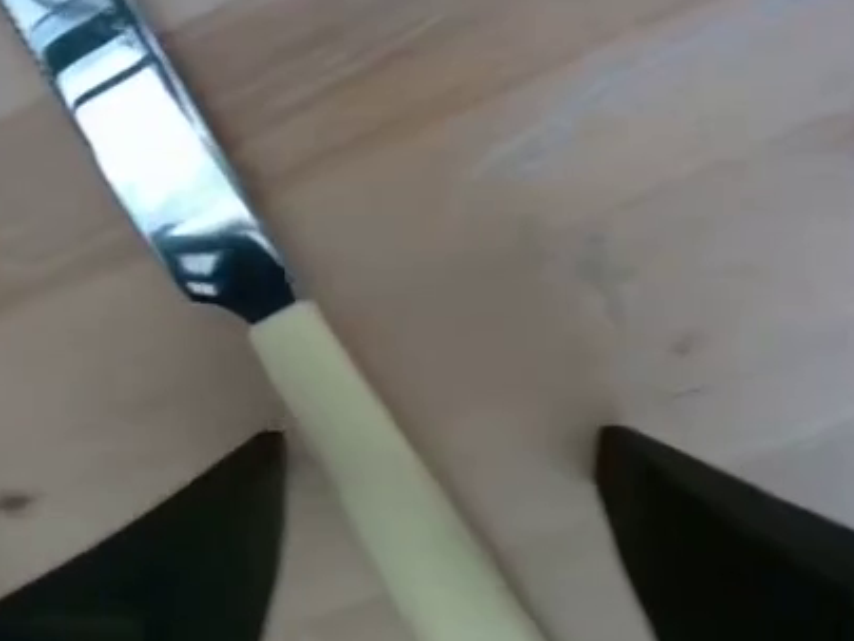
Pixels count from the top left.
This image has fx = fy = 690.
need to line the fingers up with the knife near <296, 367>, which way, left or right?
Left.

